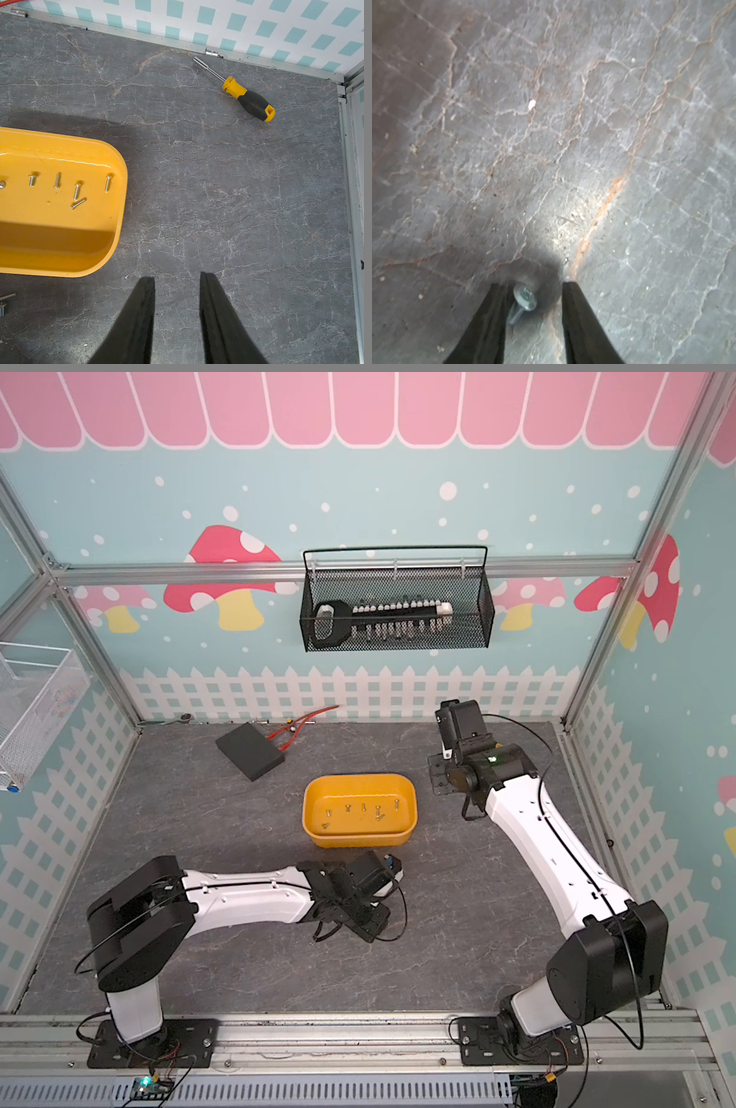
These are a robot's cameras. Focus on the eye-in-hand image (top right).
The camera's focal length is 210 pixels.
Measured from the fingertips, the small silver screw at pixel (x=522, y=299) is 0.4 cm away.
